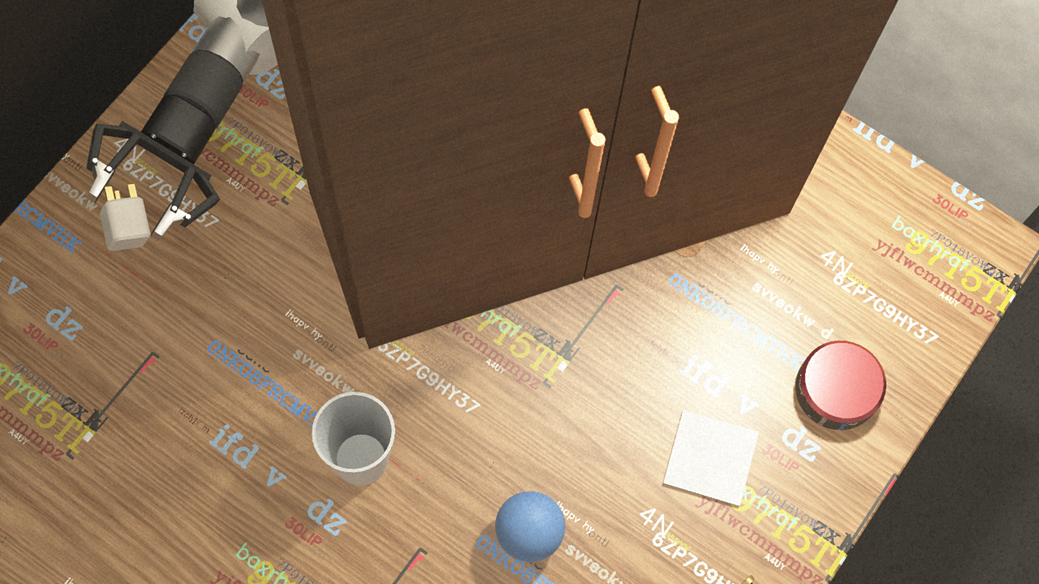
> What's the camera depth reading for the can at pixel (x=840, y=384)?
roughly 5.0 feet
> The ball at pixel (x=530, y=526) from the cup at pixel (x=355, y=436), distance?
roughly 0.7 feet
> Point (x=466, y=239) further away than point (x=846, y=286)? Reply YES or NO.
NO
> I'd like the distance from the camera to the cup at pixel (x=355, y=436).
roughly 5.0 feet
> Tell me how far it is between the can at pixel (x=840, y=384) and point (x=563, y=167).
roughly 1.4 feet
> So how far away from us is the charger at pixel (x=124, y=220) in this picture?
roughly 4.8 feet
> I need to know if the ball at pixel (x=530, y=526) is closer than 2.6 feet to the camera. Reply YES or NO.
NO
